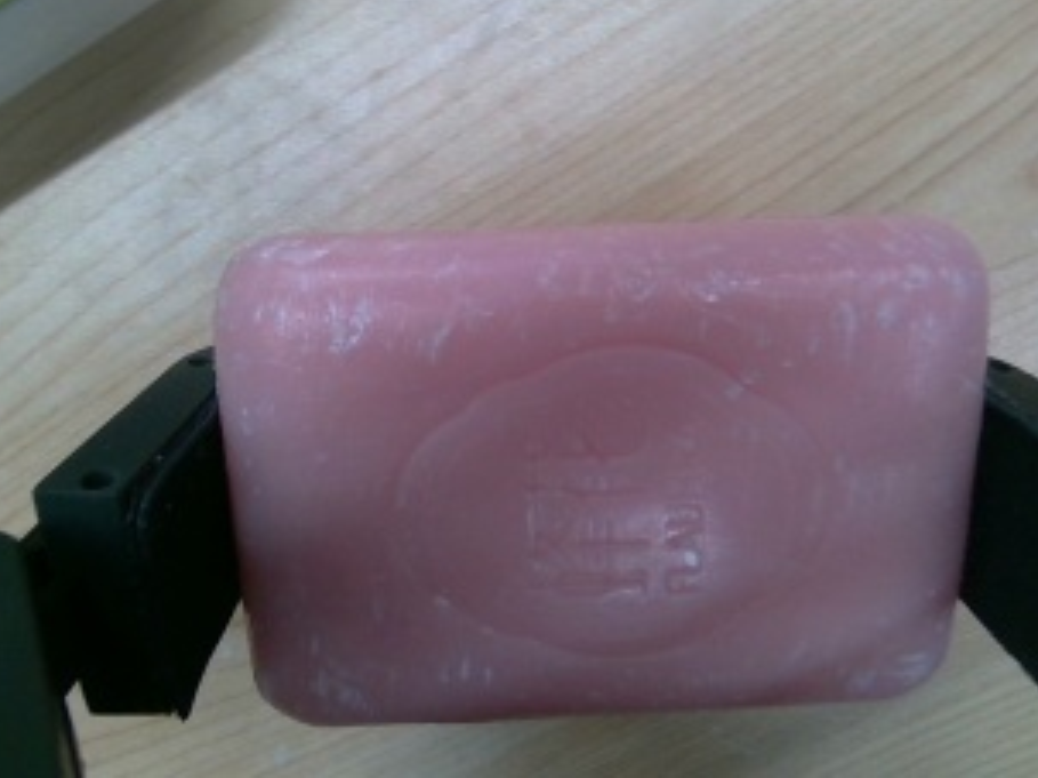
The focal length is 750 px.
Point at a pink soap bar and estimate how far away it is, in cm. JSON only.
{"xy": [601, 443], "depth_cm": 6.5}
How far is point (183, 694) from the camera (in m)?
0.071
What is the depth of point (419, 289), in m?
0.062
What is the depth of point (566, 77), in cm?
11.1
